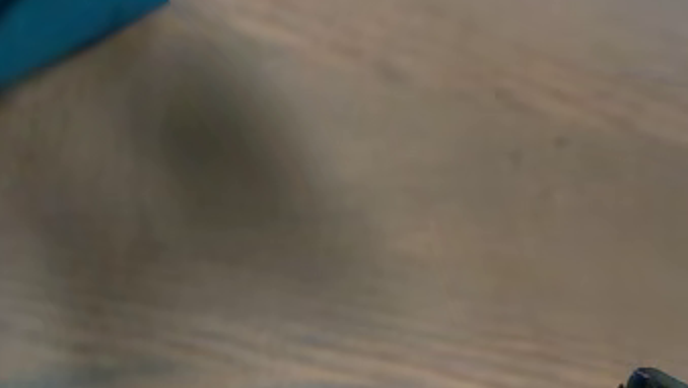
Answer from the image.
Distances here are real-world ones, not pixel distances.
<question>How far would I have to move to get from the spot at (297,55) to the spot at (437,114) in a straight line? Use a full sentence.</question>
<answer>The distance from the spot at (297,55) to the spot at (437,114) is 3.7 in.</answer>
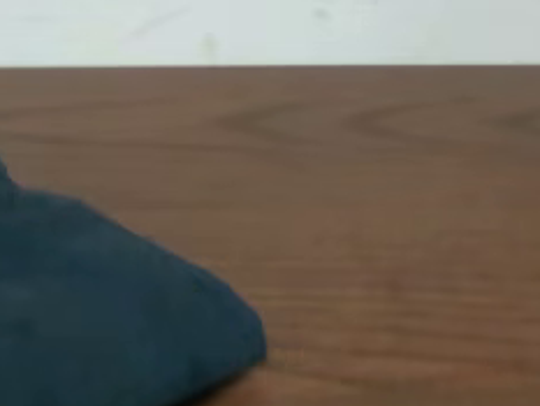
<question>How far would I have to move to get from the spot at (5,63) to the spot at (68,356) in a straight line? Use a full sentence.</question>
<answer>The distance from the spot at (5,63) to the spot at (68,356) is 16.7 in.</answer>
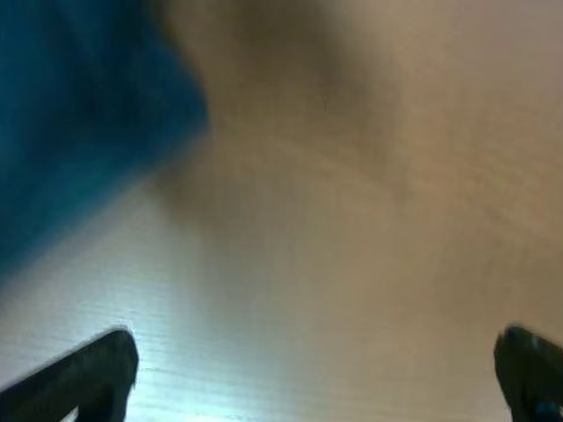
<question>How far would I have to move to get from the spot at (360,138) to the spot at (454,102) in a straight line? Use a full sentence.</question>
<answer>The distance from the spot at (360,138) to the spot at (454,102) is 3.2 in.</answer>
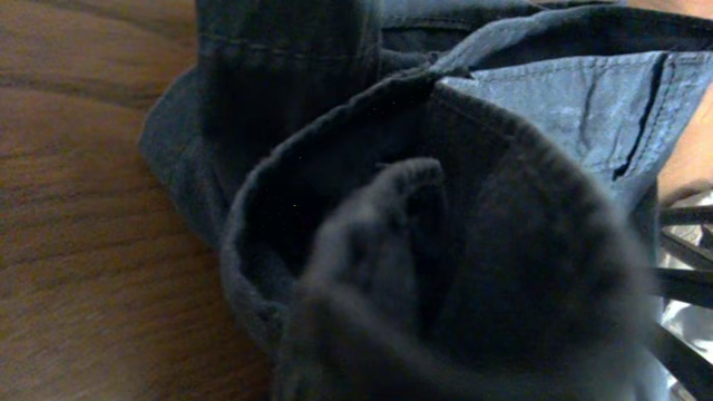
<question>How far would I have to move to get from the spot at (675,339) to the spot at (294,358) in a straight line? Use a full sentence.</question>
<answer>The distance from the spot at (675,339) to the spot at (294,358) is 7.0 in.</answer>
